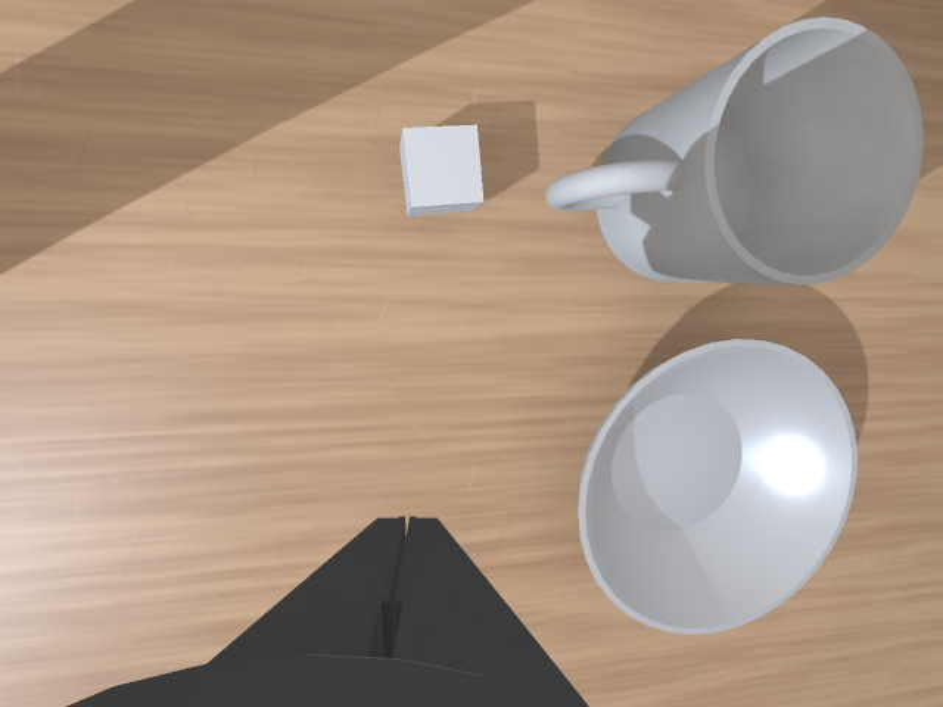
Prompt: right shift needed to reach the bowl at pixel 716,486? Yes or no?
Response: yes

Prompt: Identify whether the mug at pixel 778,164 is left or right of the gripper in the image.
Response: right

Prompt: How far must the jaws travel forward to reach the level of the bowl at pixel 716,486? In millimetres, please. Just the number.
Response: 135

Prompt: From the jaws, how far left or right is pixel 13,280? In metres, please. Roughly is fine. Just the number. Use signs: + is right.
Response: -0.16

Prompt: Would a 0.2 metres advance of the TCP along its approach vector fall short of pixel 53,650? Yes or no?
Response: no

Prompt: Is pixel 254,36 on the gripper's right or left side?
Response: left

